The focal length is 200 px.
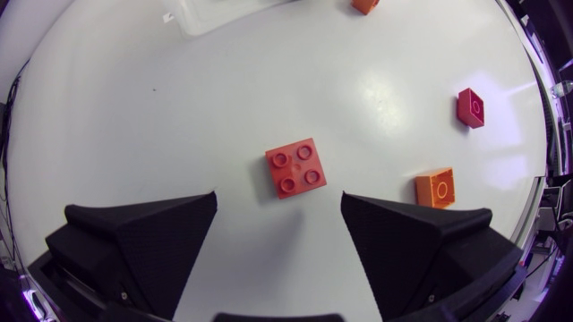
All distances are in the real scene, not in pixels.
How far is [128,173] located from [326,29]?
8.59 inches

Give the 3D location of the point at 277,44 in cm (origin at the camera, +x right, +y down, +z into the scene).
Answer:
(0.0, -8.6, 15.7)

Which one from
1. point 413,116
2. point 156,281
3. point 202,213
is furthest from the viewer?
point 413,116

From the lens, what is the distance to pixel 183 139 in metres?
0.145

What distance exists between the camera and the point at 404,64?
0.518 ft

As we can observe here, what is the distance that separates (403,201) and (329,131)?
8.6 centimetres

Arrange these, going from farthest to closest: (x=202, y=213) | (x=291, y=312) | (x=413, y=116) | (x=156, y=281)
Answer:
1. (x=413, y=116)
2. (x=291, y=312)
3. (x=202, y=213)
4. (x=156, y=281)

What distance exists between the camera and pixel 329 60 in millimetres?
156

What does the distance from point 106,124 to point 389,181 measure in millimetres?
263

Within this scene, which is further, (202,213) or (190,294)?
(190,294)

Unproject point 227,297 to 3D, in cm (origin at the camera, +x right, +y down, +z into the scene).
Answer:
(-4.1, 12.3, 12.8)

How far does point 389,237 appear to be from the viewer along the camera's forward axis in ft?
0.201

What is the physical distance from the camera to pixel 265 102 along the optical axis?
0.150m

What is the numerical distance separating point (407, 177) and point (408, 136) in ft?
0.115

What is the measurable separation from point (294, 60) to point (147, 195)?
0.540ft

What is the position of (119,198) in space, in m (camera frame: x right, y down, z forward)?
(-0.142, 0.047, 0.137)

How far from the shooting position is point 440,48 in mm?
164

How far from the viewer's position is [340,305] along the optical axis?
0.127 meters

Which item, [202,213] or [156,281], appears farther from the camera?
[202,213]

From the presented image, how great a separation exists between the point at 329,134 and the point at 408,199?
0.090m

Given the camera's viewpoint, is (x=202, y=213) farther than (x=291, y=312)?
No

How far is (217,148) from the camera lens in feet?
0.475

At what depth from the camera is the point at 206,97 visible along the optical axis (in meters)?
0.150
